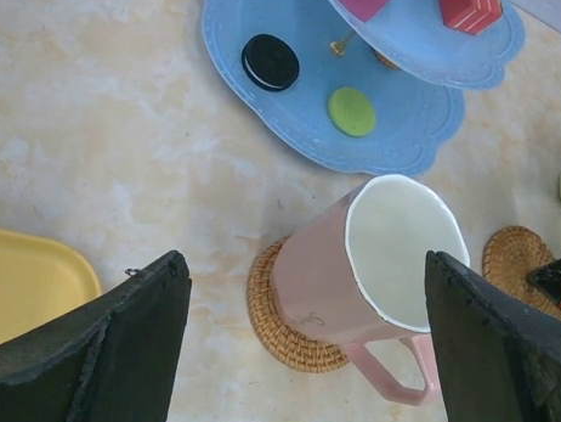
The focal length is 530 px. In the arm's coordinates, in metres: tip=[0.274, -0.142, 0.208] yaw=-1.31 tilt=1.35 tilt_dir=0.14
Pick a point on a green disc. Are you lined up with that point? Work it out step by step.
Green disc: pixel (352, 114)
Where the gripper would land if it went straight down: (145, 357)
Offset right in the picture ≈ 0.139 m
Offset up in the picture ≈ 0.202 m
Picture right, in the arm's axes = (cos(yaw), sin(yaw)) = (cos(-1.31), sin(-1.31)) = (0.258, -0.966)
Picture up, in the arm's axes = (-sin(yaw), cos(yaw)) = (0.966, 0.258)
Move = offset right × picture right + offset up × picture up = 0.139 × (0.258, -0.966) + 0.202 × (0.966, 0.258) = (0.231, -0.082) m
New position = tip + move = (0.274, -0.142) + (0.231, -0.082) = (0.505, -0.224) m
Distance to move = √(0.231² + (-0.082)²) = 0.245 m
Lined up (within 0.02 m)? 0.245 ≥ 0.02, so no
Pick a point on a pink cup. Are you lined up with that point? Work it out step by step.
Pink cup: pixel (349, 269)
Where the gripper would land if it went straight down: (145, 357)
Offset right in the picture ≈ 0.064 m
Offset up in the picture ≈ 0.030 m
Picture right, in the arm's axes = (cos(yaw), sin(yaw)) = (cos(-1.31), sin(-1.31)) = (0.258, -0.966)
Picture up, in the arm's axes = (-sin(yaw), cos(yaw)) = (0.966, 0.258)
Move = offset right × picture right + offset up × picture up = 0.064 × (0.258, -0.966) + 0.030 × (0.966, 0.258) = (0.045, -0.054) m
New position = tip + move = (0.274, -0.142) + (0.045, -0.054) = (0.319, -0.196) m
Distance to move = √(0.045² + (-0.054)²) = 0.070 m
Lined up (within 0.02 m)? 0.070 ≥ 0.02, so no
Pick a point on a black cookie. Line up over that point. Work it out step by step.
Black cookie: pixel (266, 56)
Where the gripper would land if it went straight down: (145, 357)
Offset right in the picture ≈ 0.056 m
Offset up in the picture ≈ 0.227 m
Picture right, in the arm's axes = (cos(yaw), sin(yaw)) = (cos(-1.31), sin(-1.31)) = (0.258, -0.966)
Picture up, in the arm's axes = (-sin(yaw), cos(yaw)) = (0.966, 0.258)
Move = offset right × picture right + offset up × picture up = 0.056 × (0.258, -0.966) + 0.227 × (0.966, 0.258) = (0.234, 0.004) m
New position = tip + move = (0.274, -0.142) + (0.234, 0.004) = (0.508, -0.138) m
Distance to move = √(0.234² + 0.004²) = 0.234 m
Lined up before moving (within 0.02 m)? 0.234 ≥ 0.02, so no
